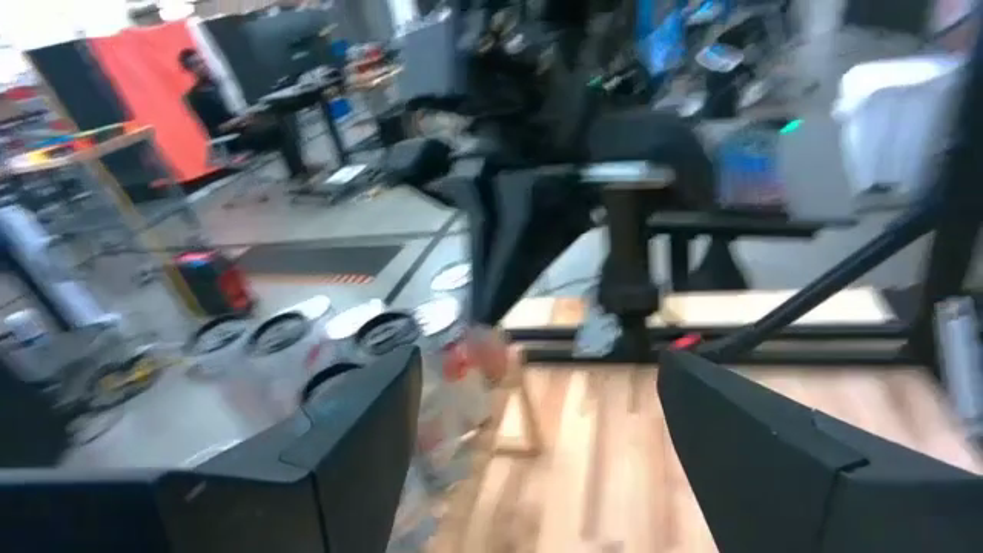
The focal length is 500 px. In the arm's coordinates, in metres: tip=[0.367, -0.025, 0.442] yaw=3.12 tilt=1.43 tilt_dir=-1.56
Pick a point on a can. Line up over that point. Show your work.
Can: at (438, 314)
Going straight down, the gripper lands: below the image
Offset right in the image ≈ -0.092 m
Offset up in the image ≈ 0.285 m
Image right, in the arm's axes = (cos(yaw), sin(yaw)) = (cos(3.12), sin(3.12)) = (-1.000, 0.022)
Image up, in the arm's axes = (-sin(yaw), cos(yaw)) = (-0.022, -1.000)
Move = offset right · image right + offset up · image up = -0.092 · (-1.000, 0.022) + 0.285 · (-0.022, -1.000) = (0.086, -0.287) m
Target = tip + move = (0.367, -0.025) + (0.086, -0.287) = (0.453, -0.312) m
Distance to move = √(0.086² + (-0.287)²) = 0.300 m
Lined up before the move (within 0.02 m)? 0.300 ≥ 0.02, so no
